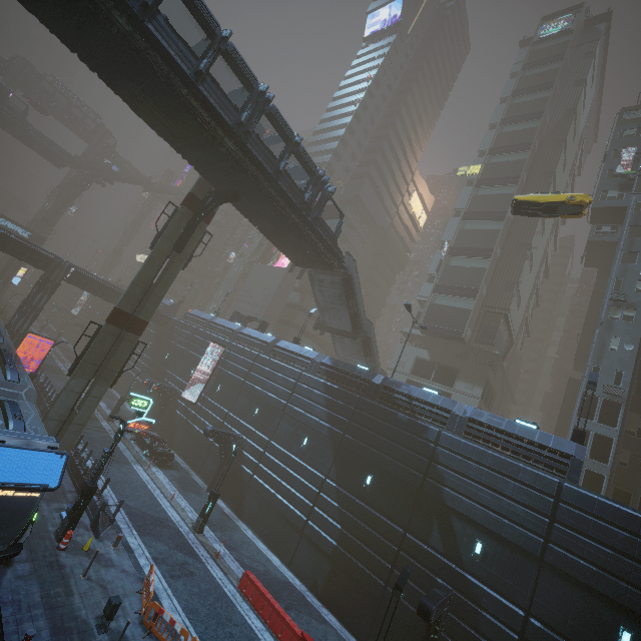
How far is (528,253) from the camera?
42.8m

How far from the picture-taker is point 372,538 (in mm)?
18781

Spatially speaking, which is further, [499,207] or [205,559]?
[499,207]

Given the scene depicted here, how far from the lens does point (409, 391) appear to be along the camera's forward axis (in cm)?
2216

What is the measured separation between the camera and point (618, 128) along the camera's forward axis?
37938 millimetres

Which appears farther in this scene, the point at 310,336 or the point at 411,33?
the point at 411,33

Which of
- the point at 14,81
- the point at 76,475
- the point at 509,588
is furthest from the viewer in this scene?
the point at 14,81

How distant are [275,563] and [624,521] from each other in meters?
18.8

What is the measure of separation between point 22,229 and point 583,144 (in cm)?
9707

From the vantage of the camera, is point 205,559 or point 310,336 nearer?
point 205,559

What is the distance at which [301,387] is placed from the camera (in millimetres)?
26391

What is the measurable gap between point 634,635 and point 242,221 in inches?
2926

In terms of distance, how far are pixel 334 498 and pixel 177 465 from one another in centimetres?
1565

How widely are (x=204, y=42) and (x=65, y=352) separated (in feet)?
173

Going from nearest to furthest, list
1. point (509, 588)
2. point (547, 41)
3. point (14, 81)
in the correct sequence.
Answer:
point (509, 588) → point (547, 41) → point (14, 81)

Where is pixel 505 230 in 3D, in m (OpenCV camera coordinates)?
(24.38, -11.83, 42.28)

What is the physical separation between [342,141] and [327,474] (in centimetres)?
5483

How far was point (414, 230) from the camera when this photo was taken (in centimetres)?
7462

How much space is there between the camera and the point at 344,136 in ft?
186

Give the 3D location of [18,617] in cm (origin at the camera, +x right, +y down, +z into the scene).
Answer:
(-992, 976, 1053)

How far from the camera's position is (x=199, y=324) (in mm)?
39906

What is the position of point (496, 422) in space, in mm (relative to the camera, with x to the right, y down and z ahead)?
(10223, 5913, 18641)

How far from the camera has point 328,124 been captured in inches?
2391
